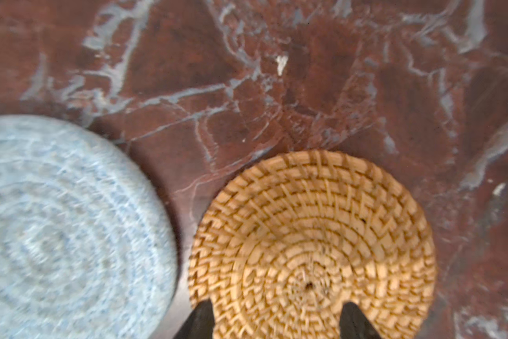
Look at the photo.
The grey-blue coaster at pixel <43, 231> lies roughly 4 in from the fingertips.
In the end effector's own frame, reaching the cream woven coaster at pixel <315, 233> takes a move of 1 in right, 1 in up and 1 in forward.
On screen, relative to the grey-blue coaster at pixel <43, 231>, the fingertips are lower.
